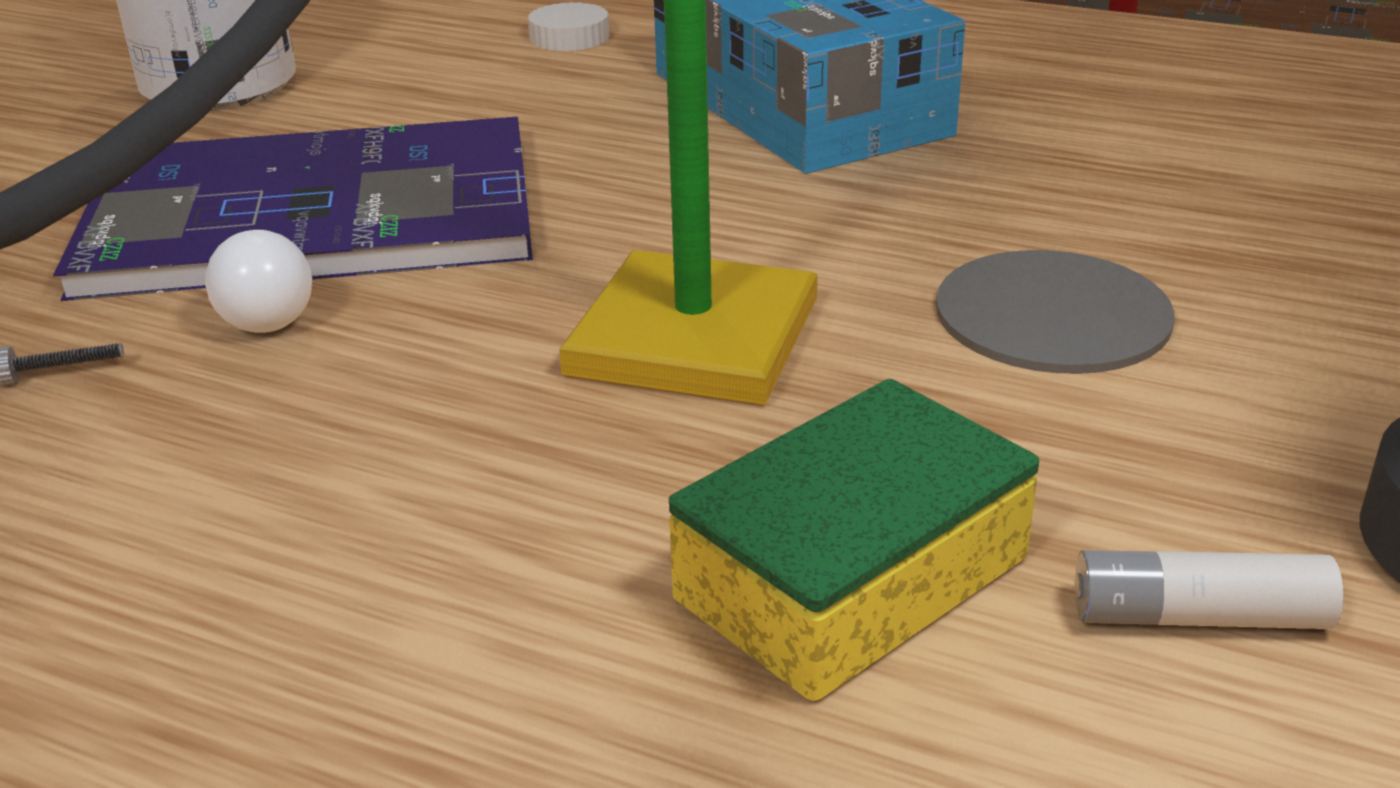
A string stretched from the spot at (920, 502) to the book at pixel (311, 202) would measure 0.35 metres.
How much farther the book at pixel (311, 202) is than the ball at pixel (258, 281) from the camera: 0.10 metres.
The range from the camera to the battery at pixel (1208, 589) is 0.40 metres.
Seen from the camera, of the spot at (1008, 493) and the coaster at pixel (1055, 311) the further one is the coaster at pixel (1055, 311).
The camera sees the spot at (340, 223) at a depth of 0.62 metres.
